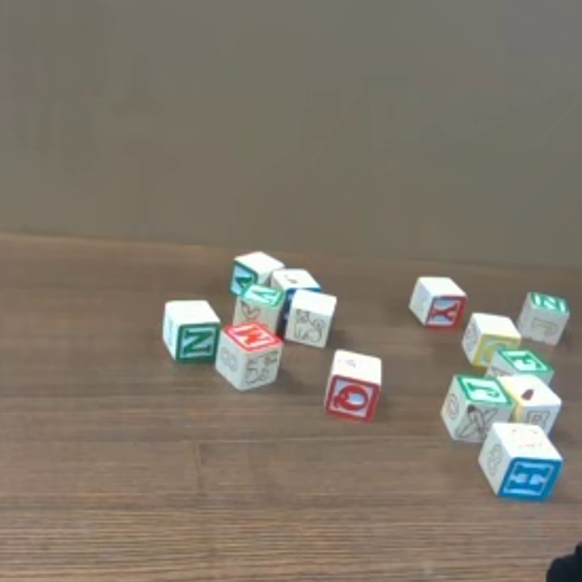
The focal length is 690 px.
Would you mind estimating how wide the pale cube @ x=519, y=458 is? ~4.3 cm
Would you mind estimating how wide the green-faced cube @ x=189, y=316 is? ~3.6 cm
